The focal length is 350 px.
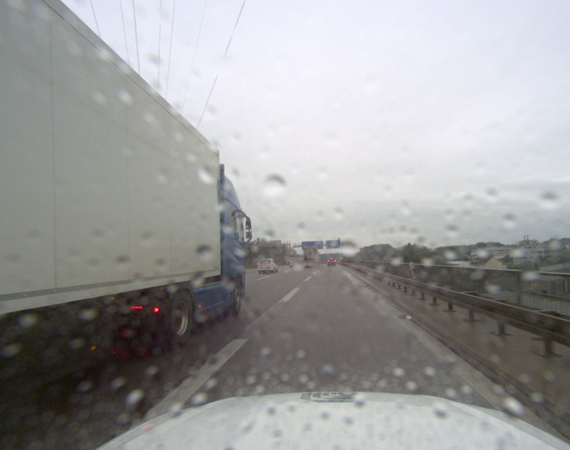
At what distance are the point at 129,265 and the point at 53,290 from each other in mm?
1155

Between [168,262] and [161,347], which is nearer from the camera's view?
[161,347]

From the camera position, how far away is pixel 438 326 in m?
6.83

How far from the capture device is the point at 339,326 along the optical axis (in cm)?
776

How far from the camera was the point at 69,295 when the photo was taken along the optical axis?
3670 mm

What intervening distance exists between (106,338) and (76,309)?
1.04 m

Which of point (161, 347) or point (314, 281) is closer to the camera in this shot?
point (161, 347)

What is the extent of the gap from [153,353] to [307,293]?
11.2 metres

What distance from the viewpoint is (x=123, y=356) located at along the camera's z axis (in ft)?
15.1

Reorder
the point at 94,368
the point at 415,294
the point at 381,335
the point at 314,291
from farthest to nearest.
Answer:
the point at 314,291, the point at 415,294, the point at 381,335, the point at 94,368

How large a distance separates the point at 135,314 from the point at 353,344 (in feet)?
11.7

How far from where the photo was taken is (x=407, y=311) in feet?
30.5

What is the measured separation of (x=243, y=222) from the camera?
10.1 m

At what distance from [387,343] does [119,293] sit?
435 cm

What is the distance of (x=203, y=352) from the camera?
5995 millimetres

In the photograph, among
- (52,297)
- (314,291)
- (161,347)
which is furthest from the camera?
(314,291)

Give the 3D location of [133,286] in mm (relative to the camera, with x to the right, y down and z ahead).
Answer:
(-1911, 794, 4725)

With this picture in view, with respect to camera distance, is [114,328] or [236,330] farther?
[236,330]

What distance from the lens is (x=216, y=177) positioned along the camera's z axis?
9025mm

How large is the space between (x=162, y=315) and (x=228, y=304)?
3.45 m

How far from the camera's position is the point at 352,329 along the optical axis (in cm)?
728

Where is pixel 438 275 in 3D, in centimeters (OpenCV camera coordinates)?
(555, 178, 1210)

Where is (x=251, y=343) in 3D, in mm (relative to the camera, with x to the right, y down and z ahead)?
(-615, 2176, 6547)
